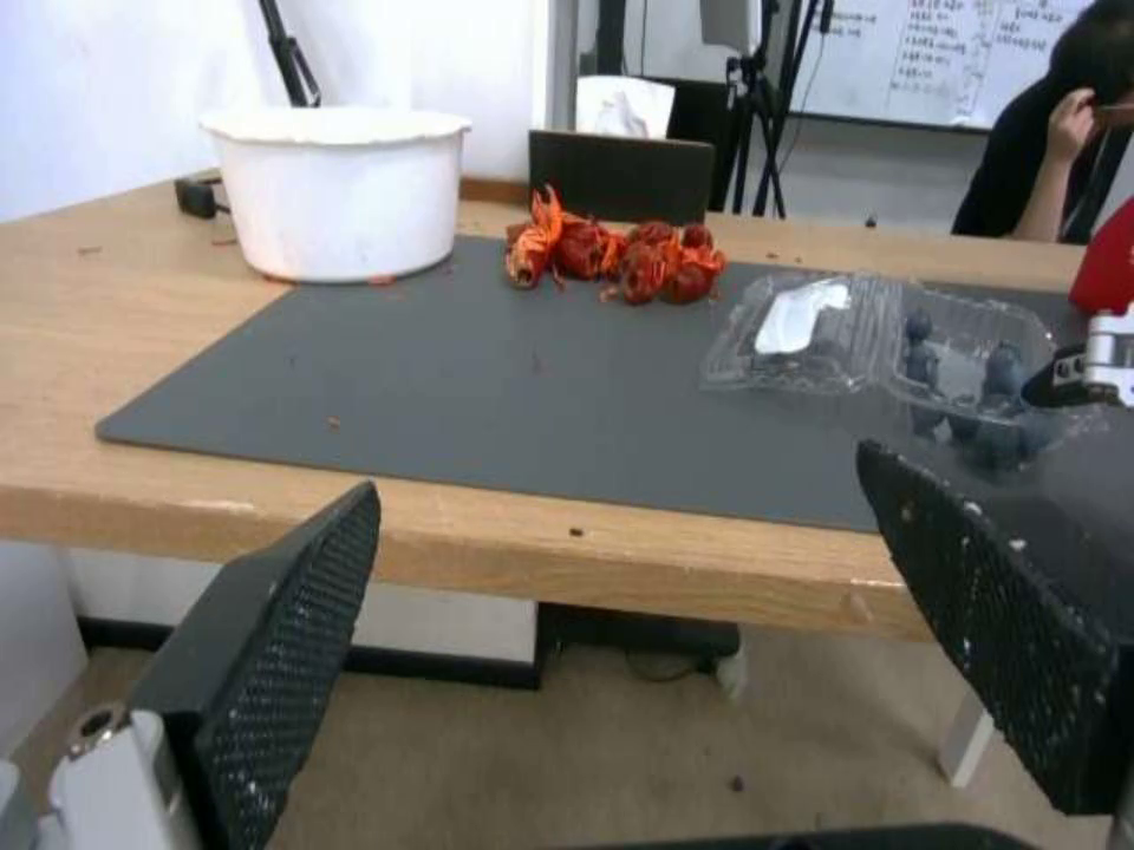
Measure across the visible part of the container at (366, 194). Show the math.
True size ≈ 18.6 cm
Edge pixels: (227, 194), (457, 194)
Size in pixels = 457 − 227 = 230 px
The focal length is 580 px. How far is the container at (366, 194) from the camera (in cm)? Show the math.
Depth = focal length × true size / size in pixels = 580 × 18.6 / 230 = 46.9 cm
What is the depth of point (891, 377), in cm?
33.9
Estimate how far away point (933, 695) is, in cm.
125.2
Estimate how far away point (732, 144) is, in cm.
241.2
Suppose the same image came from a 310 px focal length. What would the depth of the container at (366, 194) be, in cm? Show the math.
Depth = focal length × true size / size in pixels = 310 × 18.6 / 230 = 25.1 cm
